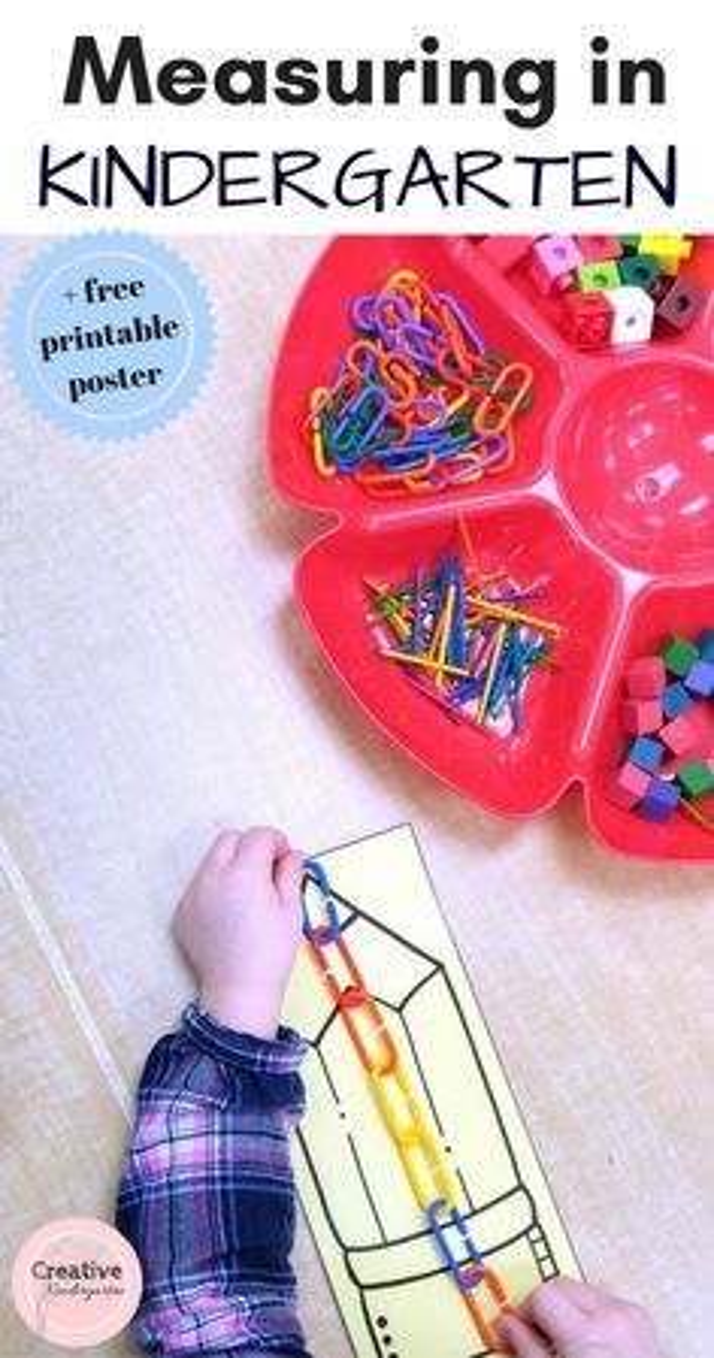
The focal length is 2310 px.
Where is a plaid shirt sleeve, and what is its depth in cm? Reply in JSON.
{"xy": [216, 1193], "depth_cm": 94.4}
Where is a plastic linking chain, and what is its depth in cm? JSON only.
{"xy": [400, 1114], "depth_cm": 98.3}
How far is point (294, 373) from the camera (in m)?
1.013
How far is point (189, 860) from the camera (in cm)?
99.6
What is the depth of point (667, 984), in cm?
102.0
